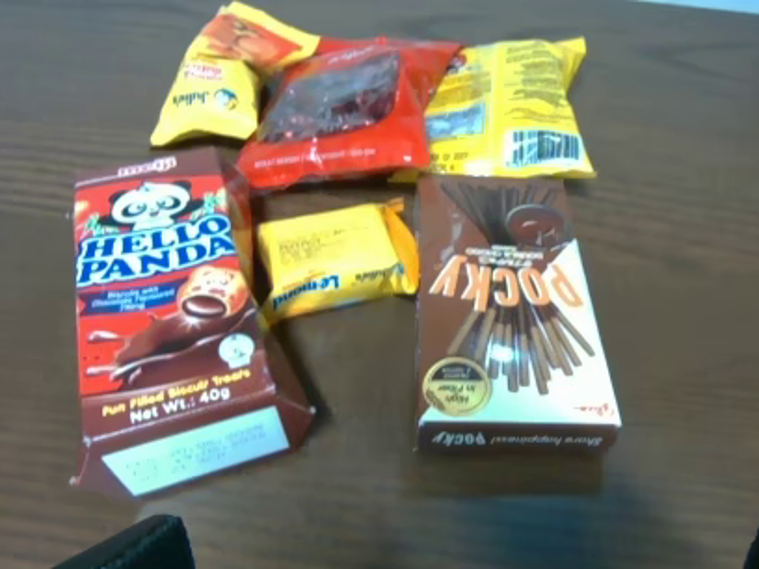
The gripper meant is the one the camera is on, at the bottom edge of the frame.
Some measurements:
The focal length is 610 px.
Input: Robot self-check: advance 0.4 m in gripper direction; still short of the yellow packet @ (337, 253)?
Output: No
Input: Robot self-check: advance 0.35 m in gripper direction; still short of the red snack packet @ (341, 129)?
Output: No
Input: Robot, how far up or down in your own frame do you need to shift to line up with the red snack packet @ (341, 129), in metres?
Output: 0.031 m up
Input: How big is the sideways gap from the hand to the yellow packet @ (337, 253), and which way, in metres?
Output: 0.055 m to the left
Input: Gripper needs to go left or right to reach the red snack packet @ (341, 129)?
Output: Left
